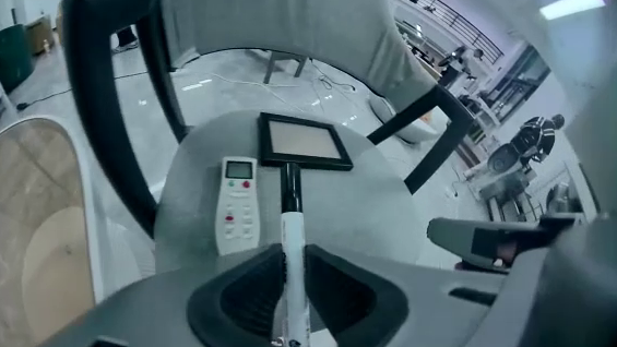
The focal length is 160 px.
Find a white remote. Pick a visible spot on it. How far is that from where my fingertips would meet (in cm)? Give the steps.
Where the fingertips would meet: at (304, 241), depth: about 11.0 cm
White remote: at (237, 222), depth: about 14.7 cm
Ahead = object depth - fingertip depth = 14.7 - 11.0 = 3.7 cm
Right of the fingertips: about -6.0 cm
Down from the fingertips: about 0.0 cm
Distance = sqrt(ahead^2 + right^2 + down^2) = sqrt(3.7^2 + (-6.0)^2 + 0.0^2) = 7.0 cm
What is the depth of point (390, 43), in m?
0.287
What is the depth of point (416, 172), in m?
0.309
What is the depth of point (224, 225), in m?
0.141
